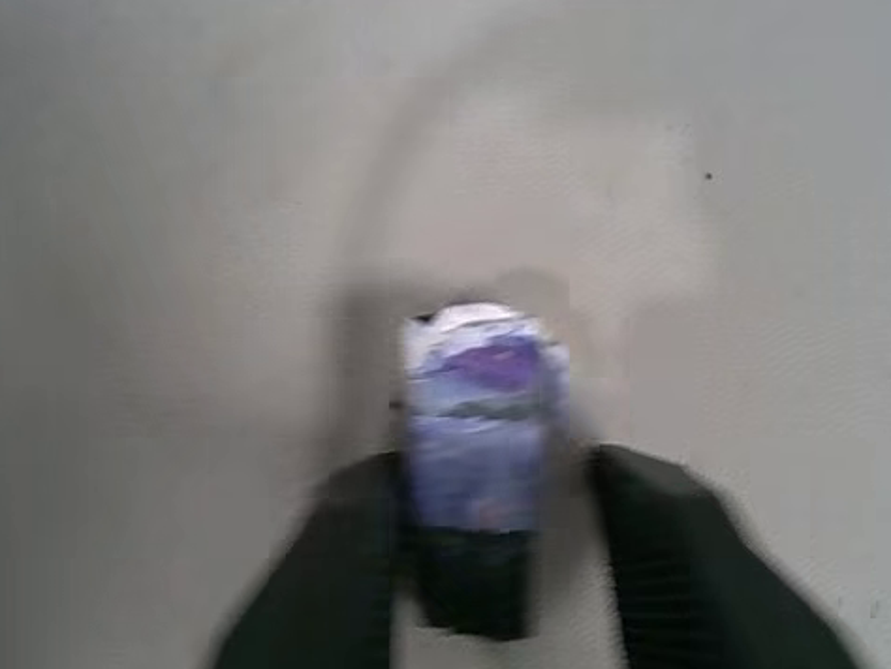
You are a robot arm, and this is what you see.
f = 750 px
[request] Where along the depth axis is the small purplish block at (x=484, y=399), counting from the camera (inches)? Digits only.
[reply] 3.5
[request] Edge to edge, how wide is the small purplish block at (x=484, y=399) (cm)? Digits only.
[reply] 1.7
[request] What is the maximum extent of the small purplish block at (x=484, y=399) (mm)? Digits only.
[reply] 41
